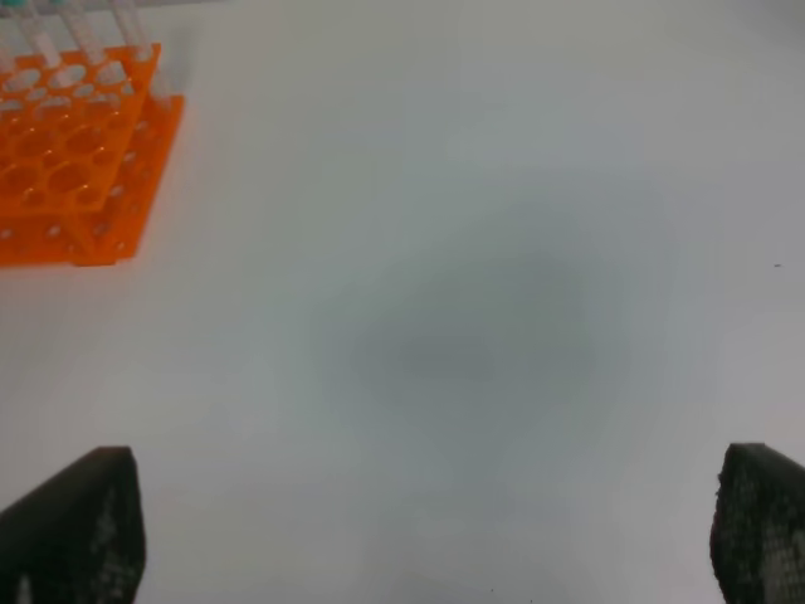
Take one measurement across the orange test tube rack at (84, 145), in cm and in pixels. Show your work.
True size ≈ 13.8 cm
Opposite edges: (91, 66), (91, 264)
Apparent size = 264 - 66 = 198 px
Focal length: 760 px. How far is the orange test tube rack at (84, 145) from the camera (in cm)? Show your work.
Depth = focal length · true size / apparent size = 760 · 13.8 / 198 = 53.0 cm
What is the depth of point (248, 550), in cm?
38.8
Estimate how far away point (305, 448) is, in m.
0.42
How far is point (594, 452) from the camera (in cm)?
40.6
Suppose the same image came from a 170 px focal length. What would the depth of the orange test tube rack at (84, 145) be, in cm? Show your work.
Depth = focal length · true size / apparent size = 170 · 13.8 / 198 = 11.8 cm
